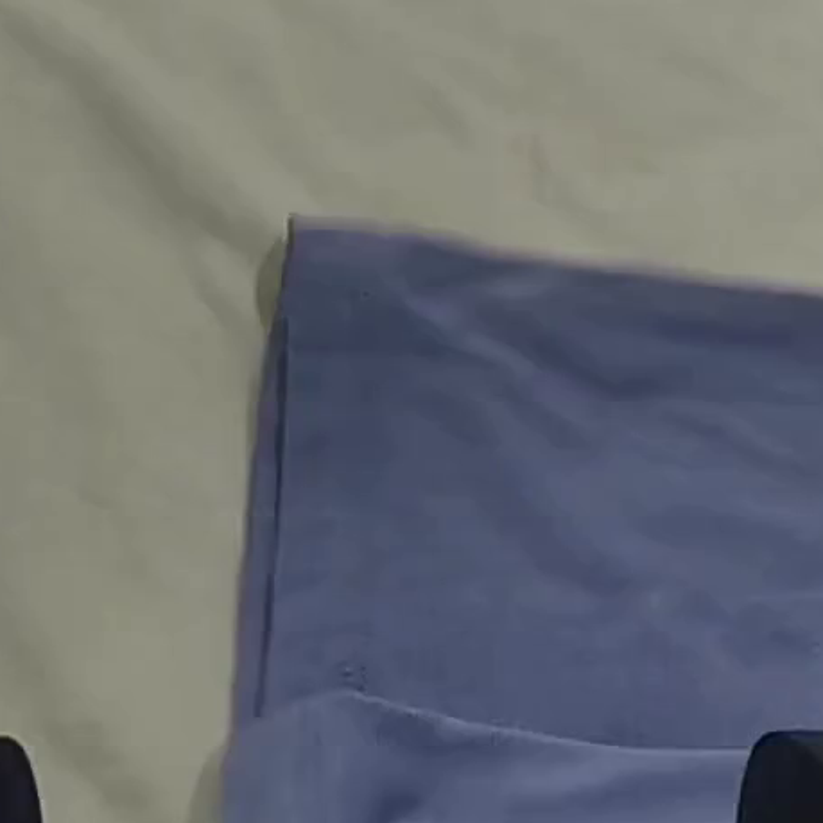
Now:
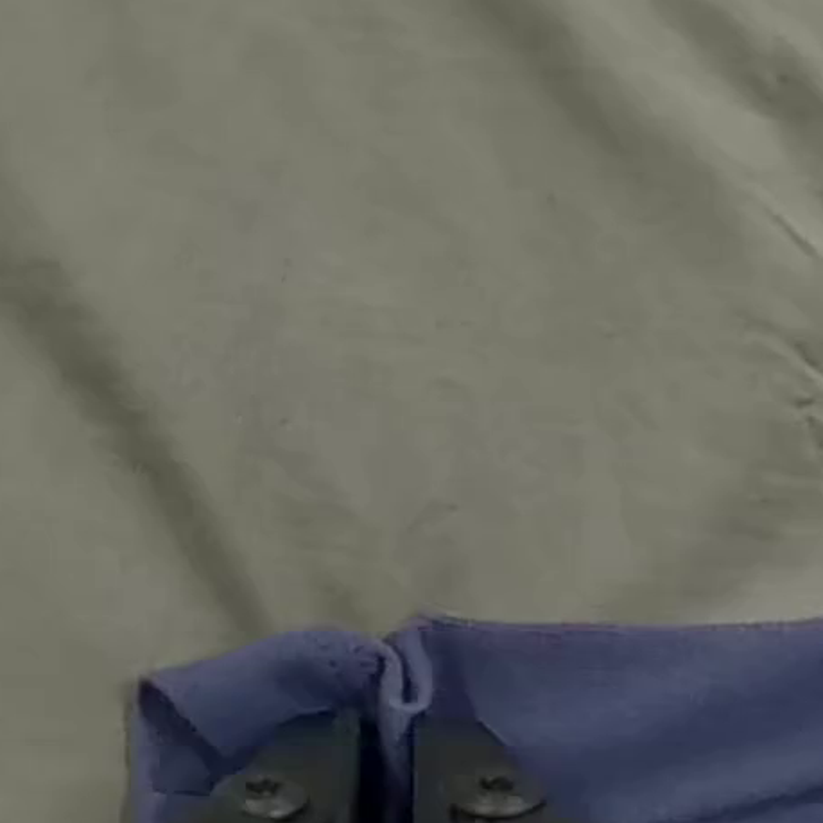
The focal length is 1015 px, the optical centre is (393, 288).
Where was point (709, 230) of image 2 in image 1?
[540, 692]
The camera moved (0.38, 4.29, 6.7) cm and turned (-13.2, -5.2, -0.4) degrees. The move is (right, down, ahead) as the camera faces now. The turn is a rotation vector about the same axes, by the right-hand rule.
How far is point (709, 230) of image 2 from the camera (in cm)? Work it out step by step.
In image 1: (540, 692)
Lens distortion: too large to triangulate
Estimated depth ≈ 13.3 cm
